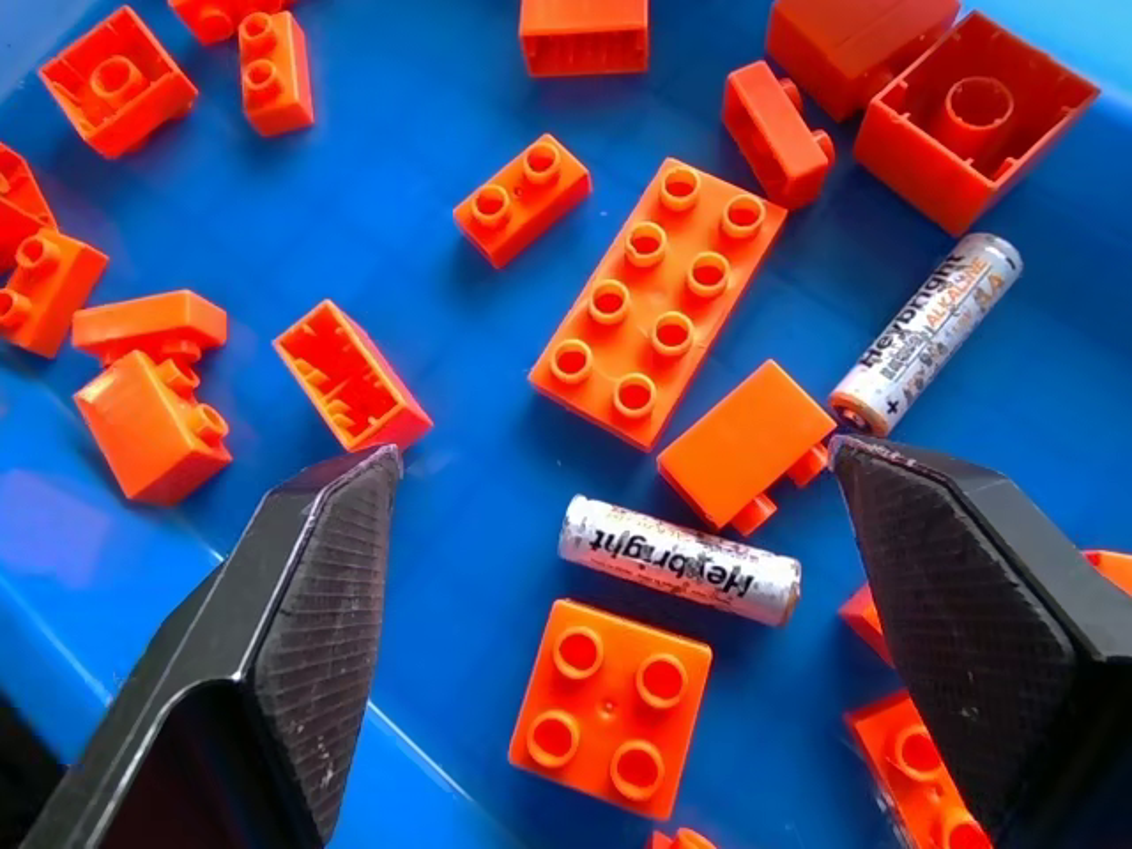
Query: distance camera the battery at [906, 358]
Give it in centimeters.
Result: Along the camera's viewing axis, the battery at [906, 358] is 13.7 cm out.
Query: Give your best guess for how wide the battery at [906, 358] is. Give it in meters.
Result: Measured across, the battery at [906, 358] comes to 0.013 m.
